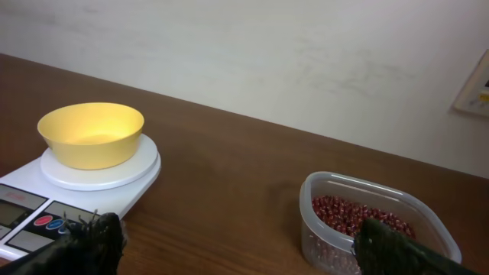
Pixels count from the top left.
**Question:** In an upside-down mirrored copy of this picture, flipped only top to bottom, which half holds the part of the bowl at x=90, y=134: right or left? Format: JSON
**Answer:** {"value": "left"}

**Question:** Swinging the camera left or right: which one points it more at the scale at x=114, y=172? Format: JSON
**Answer:** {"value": "left"}

